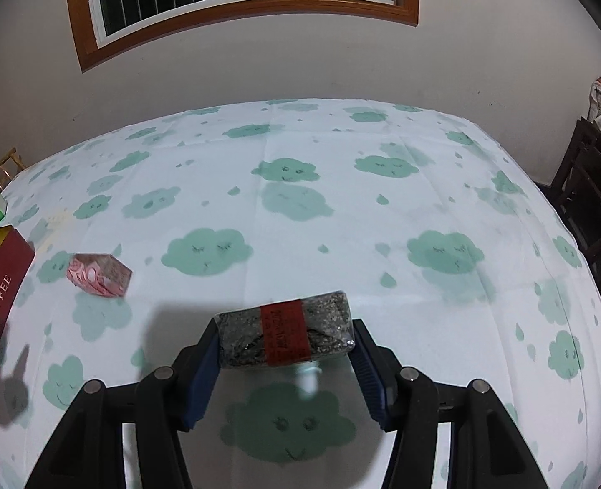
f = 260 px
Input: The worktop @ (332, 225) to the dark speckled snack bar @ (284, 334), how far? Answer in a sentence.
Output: I'd say 12 cm.
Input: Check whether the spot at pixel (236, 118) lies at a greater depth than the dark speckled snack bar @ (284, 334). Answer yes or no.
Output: yes
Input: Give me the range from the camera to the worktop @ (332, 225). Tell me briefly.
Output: Somewhere near 20 cm.
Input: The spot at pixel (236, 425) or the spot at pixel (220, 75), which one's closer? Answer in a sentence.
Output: The closer one is the spot at pixel (236, 425).
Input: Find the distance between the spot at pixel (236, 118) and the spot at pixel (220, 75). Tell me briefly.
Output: Best guess: 76 cm.
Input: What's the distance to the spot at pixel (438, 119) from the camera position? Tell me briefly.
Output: Somewhere near 38 cm.
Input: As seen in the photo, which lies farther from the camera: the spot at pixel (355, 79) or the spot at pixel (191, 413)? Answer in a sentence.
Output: The spot at pixel (355, 79) is the more distant one.
